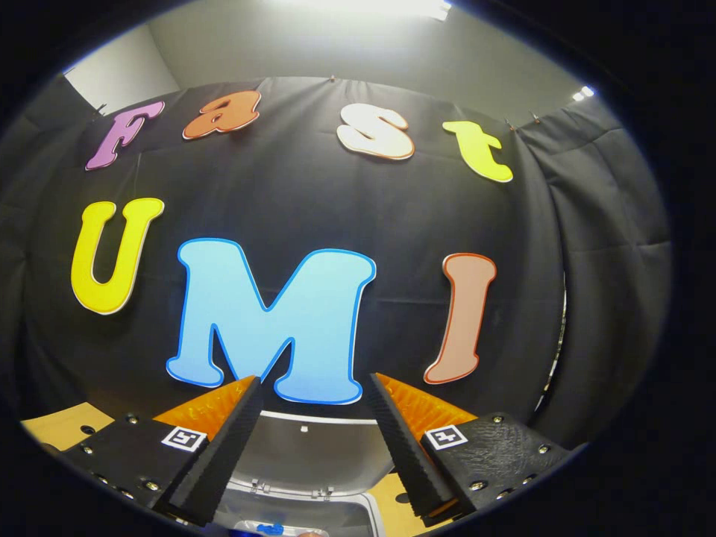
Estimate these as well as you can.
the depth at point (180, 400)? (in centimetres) Maybe 29.6 centimetres.
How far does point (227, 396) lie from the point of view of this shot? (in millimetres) I'd say 98 millimetres.
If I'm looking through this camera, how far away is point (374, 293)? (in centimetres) Its depth is about 38.5 centimetres.
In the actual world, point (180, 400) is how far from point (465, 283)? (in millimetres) I'd say 611 millimetres.
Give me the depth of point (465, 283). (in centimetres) About 42.5 centimetres.
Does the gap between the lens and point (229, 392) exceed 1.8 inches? Yes
